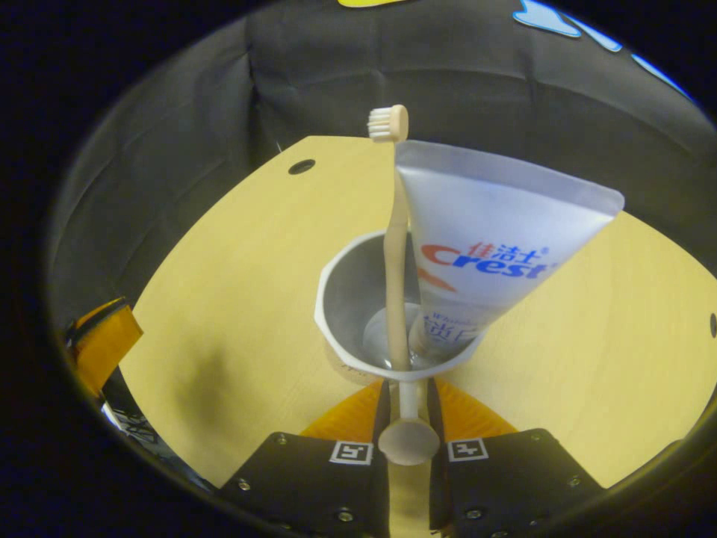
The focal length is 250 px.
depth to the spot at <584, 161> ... 235 millimeters
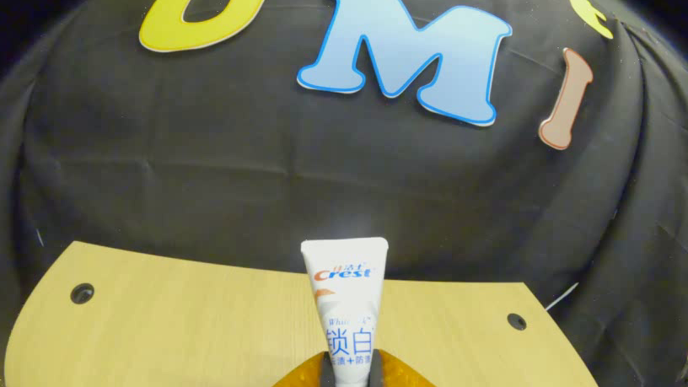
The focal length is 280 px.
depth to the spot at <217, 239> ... 571 millimeters
